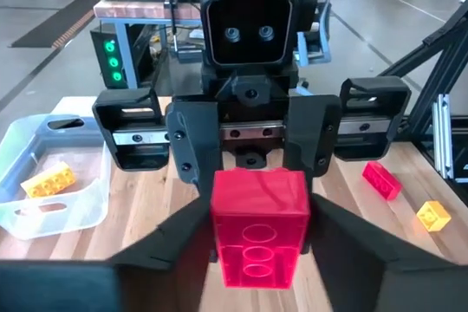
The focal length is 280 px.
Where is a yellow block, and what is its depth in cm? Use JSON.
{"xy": [433, 217], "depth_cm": 40.5}
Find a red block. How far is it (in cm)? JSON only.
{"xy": [260, 206], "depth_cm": 9.3}
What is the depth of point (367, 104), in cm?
17.7
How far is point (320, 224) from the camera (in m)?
0.091
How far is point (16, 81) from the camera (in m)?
2.444
